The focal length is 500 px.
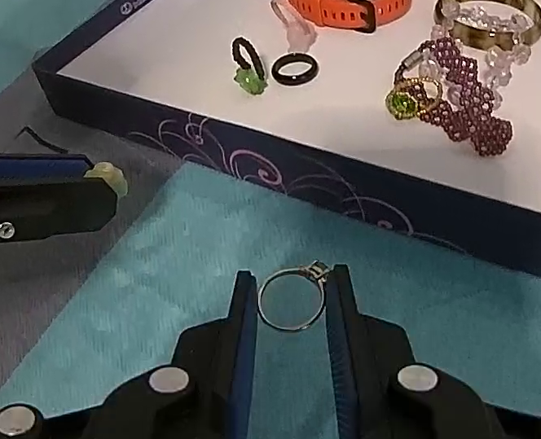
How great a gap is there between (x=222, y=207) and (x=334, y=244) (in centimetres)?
4.7

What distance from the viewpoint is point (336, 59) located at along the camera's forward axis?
9.30 inches

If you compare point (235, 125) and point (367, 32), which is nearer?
point (235, 125)

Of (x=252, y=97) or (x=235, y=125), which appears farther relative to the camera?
(x=252, y=97)

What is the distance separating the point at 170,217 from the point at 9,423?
0.129 metres

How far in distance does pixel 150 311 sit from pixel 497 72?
0.179 m

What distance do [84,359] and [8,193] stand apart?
62 mm

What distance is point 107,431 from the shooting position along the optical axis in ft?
0.229

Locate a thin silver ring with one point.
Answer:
[289, 299]

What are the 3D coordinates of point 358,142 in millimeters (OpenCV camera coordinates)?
(35, -31, 198)

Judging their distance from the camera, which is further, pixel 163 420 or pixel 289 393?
pixel 289 393

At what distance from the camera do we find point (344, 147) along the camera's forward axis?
198mm

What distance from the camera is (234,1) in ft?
0.961

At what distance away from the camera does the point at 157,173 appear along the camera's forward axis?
0.209 meters

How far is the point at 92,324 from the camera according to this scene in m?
0.168

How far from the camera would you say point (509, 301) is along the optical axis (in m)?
0.144

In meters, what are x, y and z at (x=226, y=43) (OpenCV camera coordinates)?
(-0.025, -0.096, 0.262)

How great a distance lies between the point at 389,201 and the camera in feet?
0.516
